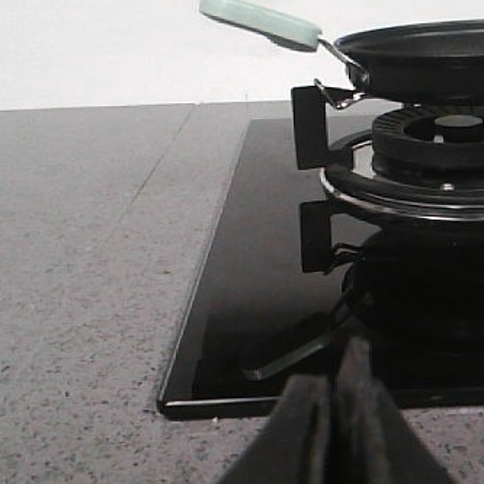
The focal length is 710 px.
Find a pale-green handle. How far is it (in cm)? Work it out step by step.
Pixel: (285, 29)
Endpoints: (201, 2), (317, 40)
Size in pixels = √((317 - 201)² + (40 - 2)²) = 122 px
Real size ≈ 6.3 cm
Depth = focal length · real size / size in pixels = 710 · 6.3 / 122 = 36.7 cm
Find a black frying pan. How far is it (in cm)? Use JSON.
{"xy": [417, 66], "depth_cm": 35.7}
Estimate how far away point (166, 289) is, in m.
0.335
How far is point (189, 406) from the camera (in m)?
0.246
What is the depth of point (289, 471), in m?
0.085
